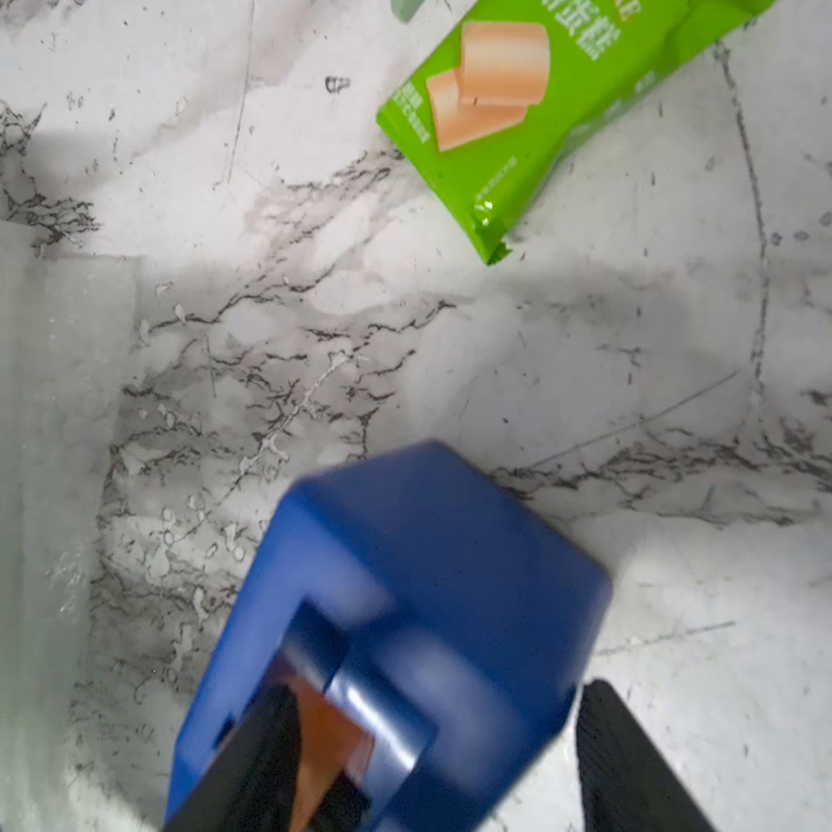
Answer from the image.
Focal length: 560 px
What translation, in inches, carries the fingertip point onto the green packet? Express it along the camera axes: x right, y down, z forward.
(1.1, -4.8, 1.3)
